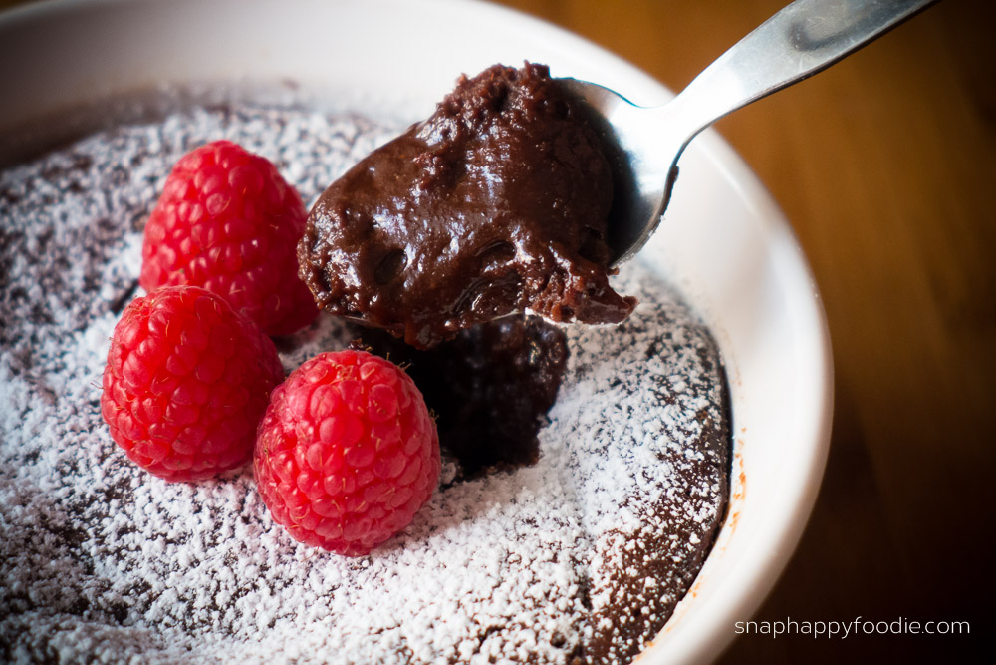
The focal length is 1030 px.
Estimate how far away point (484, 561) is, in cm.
12.4
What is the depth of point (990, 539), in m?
0.146
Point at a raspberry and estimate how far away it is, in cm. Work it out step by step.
Pixel: (346, 453)
Endpoints: (334, 550), (360, 351)
Apparent size = sqrt((360 - 334)^2 + (550 - 351)^2) = 201 px
Actual size ≈ 2.3 cm
Distance = focal length * actual size / apparent size = 1030 * 2.3 / 201 = 11.8 cm
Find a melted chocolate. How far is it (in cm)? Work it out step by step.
Pixel: (471, 216)
Endpoints: (307, 282), (606, 160)
Apparent size = sqrt((606 - 307)^2 + (282 - 160)^2) = 323 px
Actual size ≈ 3.9 cm
Distance = focal length * actual size / apparent size = 1030 * 3.9 / 323 = 12.4 cm
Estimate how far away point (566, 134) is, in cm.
12.6
